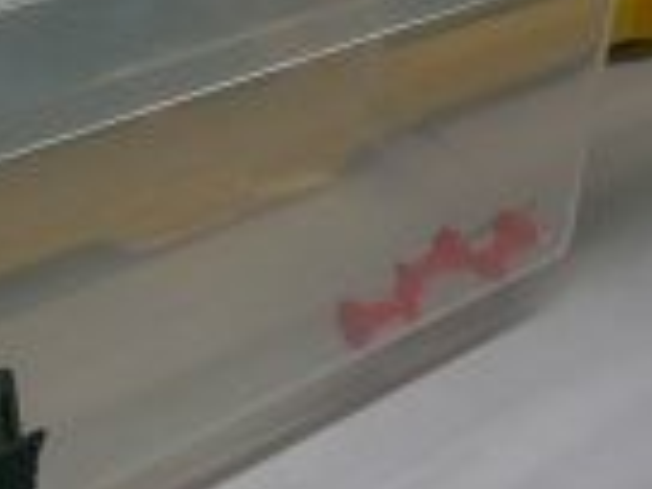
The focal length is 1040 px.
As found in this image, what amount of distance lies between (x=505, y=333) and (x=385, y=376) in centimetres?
2.9

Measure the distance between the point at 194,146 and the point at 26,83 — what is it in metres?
0.032

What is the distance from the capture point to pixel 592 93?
0.598ft

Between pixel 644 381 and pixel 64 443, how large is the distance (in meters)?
0.116

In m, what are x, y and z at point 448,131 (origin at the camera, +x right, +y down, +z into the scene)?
(0.020, -0.018, 0.166)

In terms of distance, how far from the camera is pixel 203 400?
16.8 cm

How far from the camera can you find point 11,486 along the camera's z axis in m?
0.084

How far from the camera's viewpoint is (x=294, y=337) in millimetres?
172

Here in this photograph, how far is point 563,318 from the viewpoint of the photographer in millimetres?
223

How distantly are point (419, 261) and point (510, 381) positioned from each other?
0.042m

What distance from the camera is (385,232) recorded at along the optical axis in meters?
0.171

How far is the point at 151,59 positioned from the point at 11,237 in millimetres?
31

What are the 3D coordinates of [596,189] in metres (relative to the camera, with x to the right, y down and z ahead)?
(0.069, -0.014, 0.262)

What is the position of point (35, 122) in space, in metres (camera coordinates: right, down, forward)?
(-0.029, -0.012, 0.109)

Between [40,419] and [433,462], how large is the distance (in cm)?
7.6

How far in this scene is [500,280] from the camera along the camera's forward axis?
7.98 inches

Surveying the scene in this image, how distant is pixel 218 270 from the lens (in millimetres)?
152

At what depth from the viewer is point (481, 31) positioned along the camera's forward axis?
0.516 feet
